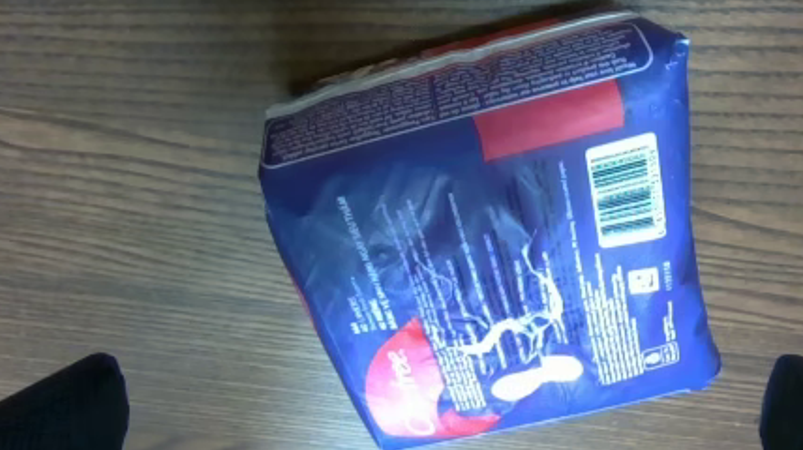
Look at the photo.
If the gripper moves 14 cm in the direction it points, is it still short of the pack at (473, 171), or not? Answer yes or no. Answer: No.
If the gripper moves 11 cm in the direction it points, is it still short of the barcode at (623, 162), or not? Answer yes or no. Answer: No.
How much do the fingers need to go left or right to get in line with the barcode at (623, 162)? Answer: Right by 5.1 cm.
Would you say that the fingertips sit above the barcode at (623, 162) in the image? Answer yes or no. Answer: No.
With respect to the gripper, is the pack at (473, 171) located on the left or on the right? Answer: Right.
